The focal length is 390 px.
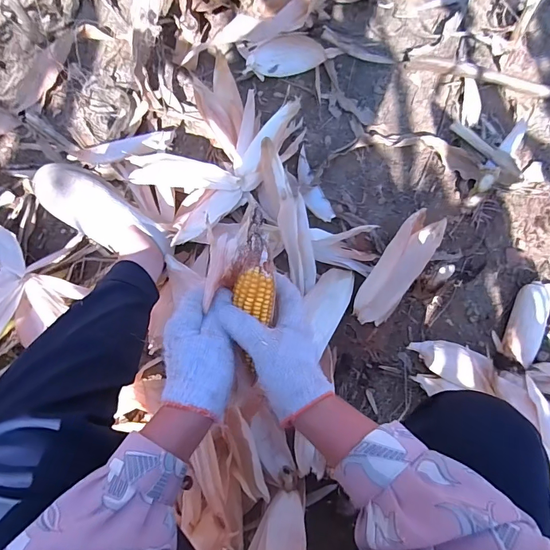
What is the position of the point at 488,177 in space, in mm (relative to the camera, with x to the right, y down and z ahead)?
(369, -168, 671)

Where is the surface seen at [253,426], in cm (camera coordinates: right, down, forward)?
(-3.5, 24.7, 63.5)

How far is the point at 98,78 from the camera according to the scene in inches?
35.66

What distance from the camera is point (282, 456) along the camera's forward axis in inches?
25.43

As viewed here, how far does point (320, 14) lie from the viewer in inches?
33.75

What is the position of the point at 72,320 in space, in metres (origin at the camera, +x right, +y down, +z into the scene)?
(-0.251, 0.056, 0.483)

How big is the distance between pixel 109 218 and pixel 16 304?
24.0 cm

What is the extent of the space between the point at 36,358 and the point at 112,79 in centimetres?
74.8

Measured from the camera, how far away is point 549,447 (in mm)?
579

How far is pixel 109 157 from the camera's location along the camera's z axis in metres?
0.793

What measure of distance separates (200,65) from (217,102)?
0.781ft

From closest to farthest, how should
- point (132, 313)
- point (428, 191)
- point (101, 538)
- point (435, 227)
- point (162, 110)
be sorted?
point (101, 538), point (132, 313), point (435, 227), point (428, 191), point (162, 110)

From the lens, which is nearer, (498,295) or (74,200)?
(74,200)

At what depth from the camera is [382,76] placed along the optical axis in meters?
0.866

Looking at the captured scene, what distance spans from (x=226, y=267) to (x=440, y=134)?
26.28 inches

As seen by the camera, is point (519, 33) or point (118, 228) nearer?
point (118, 228)

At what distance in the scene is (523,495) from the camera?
13.80 inches

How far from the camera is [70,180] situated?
1.852 feet

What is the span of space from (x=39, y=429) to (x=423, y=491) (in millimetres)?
330

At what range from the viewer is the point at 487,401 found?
0.399 metres

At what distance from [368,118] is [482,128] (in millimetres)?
233

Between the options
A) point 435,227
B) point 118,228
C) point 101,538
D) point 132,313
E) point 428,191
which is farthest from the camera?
point 428,191

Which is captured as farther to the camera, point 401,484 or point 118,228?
point 118,228
